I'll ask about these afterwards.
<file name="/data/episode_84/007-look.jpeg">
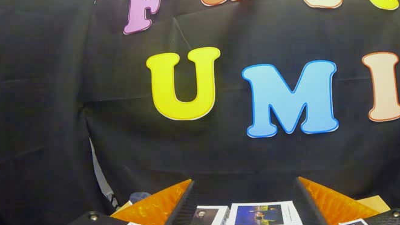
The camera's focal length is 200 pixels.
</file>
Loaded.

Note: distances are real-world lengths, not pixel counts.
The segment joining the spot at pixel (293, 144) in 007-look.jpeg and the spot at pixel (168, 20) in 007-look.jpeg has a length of 0.871 meters.
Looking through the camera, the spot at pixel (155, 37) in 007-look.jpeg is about 0.912 meters away.
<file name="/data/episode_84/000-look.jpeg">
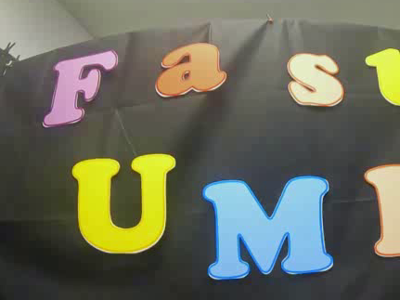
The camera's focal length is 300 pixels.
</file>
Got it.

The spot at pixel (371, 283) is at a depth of 0.694 meters.
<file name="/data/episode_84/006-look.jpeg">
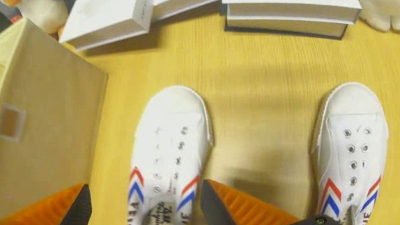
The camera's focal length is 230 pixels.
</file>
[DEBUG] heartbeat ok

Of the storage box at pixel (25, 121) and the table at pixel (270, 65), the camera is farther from the table.
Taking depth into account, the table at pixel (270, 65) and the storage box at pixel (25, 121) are 0.293 meters apart.
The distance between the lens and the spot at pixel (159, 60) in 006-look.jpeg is 0.321 meters.
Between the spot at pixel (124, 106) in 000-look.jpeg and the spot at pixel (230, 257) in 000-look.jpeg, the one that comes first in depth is the spot at pixel (230, 257) in 000-look.jpeg.
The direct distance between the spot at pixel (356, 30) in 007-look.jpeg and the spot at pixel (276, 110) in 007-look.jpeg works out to 0.520 meters.
